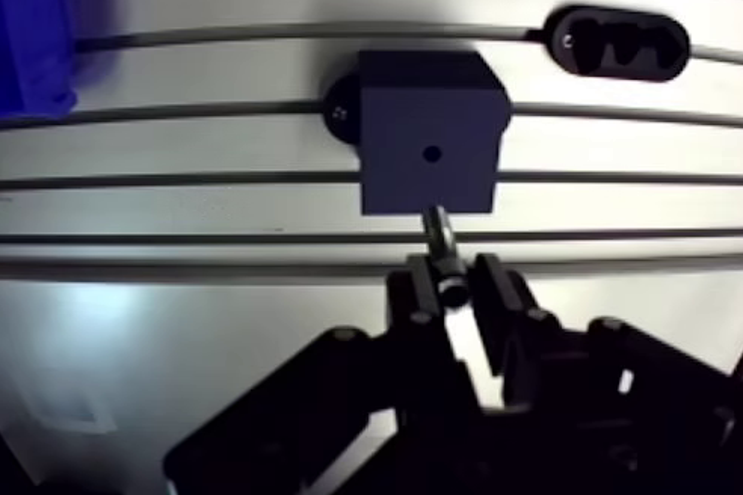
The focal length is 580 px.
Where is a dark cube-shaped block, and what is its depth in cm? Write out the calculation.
Pixel: (437, 106)
Edge pixels: (361, 132), (502, 132)
Apparent size = 502 - 361 = 141 px
Actual size ≈ 7.4 cm
Distance = focal length × actual size / apparent size = 580 × 7.4 / 141 = 30.4 cm
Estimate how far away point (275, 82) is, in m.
0.351
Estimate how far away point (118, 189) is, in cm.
38.9
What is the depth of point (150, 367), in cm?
47.0
